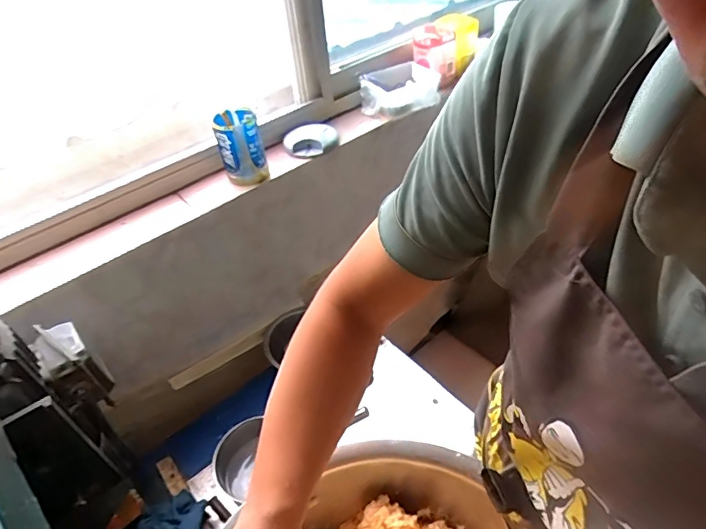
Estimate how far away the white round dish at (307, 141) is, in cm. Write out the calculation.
Opposite edges: (284, 148), (337, 132)
Actual size ≈ 12.1 cm
Size in pixels = sqrt((337 - 284)^2 + (148 - 132)^2) = 55 px
Focal length ≈ 480 px
Distance = focal length * actual size / size in pixels = 480 * 12.1 / 55 = 105.6 cm
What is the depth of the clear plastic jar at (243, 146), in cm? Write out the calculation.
Opposite edges: (229, 109), (249, 185)
Actual size ≈ 15.5 cm
Size in pixels = sqrt((249 - 229)^2 + (185 - 109)^2) = 79 px
Distance = focal length * actual size / size in pixels = 480 * 15.5 / 79 = 94.2 cm
